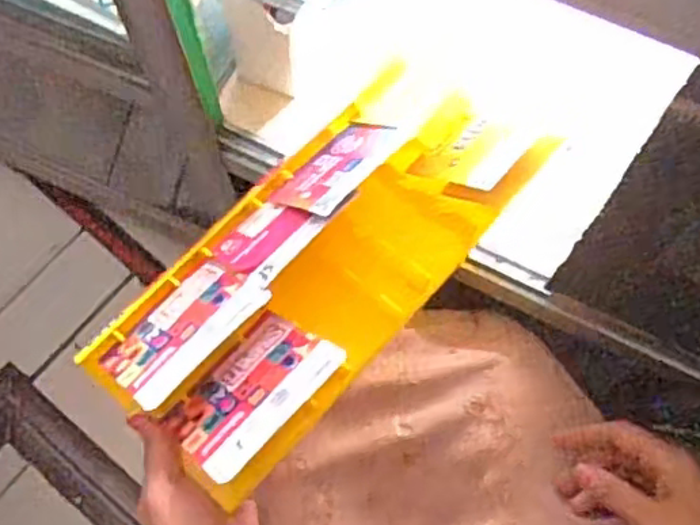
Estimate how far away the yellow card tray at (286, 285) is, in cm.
51.7
